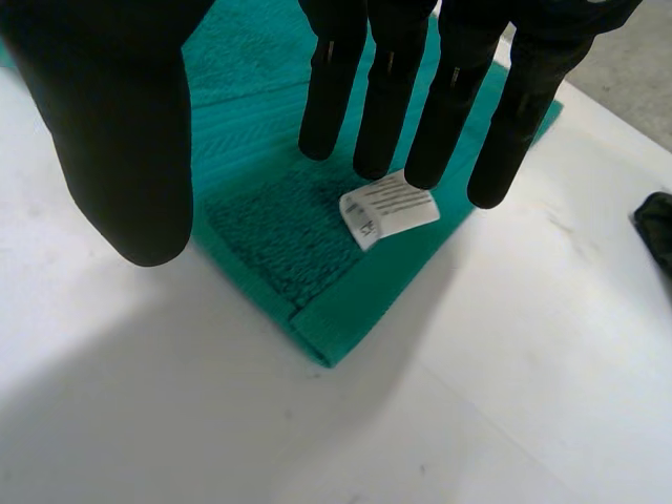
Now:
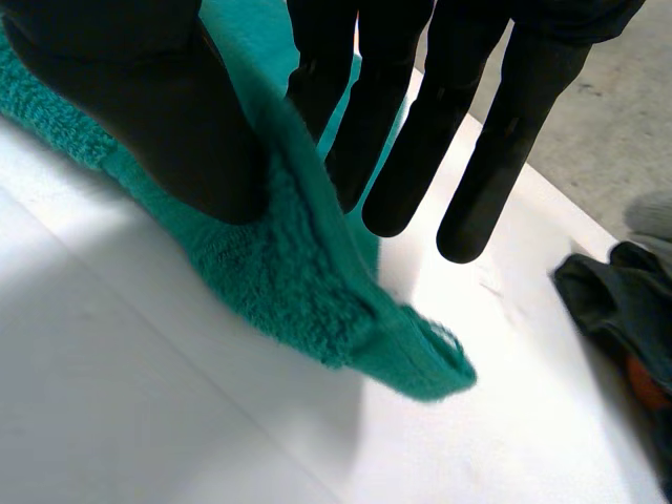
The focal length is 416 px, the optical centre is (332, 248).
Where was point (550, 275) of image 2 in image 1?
[631, 217]
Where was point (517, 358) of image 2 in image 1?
[585, 283]
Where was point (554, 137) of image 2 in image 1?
[648, 84]
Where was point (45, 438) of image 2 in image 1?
[213, 284]
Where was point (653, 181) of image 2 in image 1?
out of view
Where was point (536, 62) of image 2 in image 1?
on the gripper
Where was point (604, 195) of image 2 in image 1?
out of view
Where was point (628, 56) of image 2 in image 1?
out of view
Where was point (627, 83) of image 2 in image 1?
out of view
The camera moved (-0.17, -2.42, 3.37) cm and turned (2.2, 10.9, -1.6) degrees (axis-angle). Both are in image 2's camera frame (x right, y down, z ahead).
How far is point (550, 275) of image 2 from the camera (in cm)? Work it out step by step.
Same point in image 1: (631, 217)
Lens distortion: small
Without the rotation = (631, 217) rotated by (-2.2, -10.9, 1.6) degrees = (524, 242)
Disparity in y = 242 − 275 = -33 px
Pixels from centre = 242 − 248 = -6 px
Depth = (focal length × move down − pixels from centre × move ahead) / disparity = (416 × (-2.42) − (-6) × 3.37) / (-33) = (-1006.72 − (-20.22)) / (-33) = -986.5 / (-33) = 29.9 cm
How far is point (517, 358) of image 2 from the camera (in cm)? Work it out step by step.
Same point in image 1: (585, 283)
Lens distortion: small
Without the rotation = (585, 283) rotated by (-2.2, -10.9, 1.6) degrees = (486, 301)
Disparity in y = 301 − 358 = -57 px
Pixels from centre = 301 − 248 = 53 px
Depth = (focal length × move down − pixels from centre × move ahead) / disparity = (416 × (-2.42) − 53 × 3.37) / (-57) = (-1006.72 − 178.61) / (-57) = -1185.33 / (-57) = 20.8 cm
